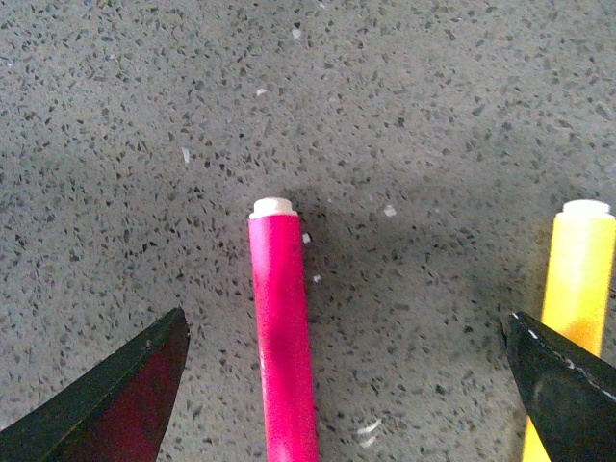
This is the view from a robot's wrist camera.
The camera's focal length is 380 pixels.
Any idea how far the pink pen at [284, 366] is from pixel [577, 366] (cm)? 7.2 cm
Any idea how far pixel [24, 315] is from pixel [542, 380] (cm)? 15.6 cm
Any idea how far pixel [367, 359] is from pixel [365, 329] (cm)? 1.0 cm
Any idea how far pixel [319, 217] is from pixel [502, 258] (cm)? 5.9 cm
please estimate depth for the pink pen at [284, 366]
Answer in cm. 11.2 cm
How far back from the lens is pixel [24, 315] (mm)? 130 mm
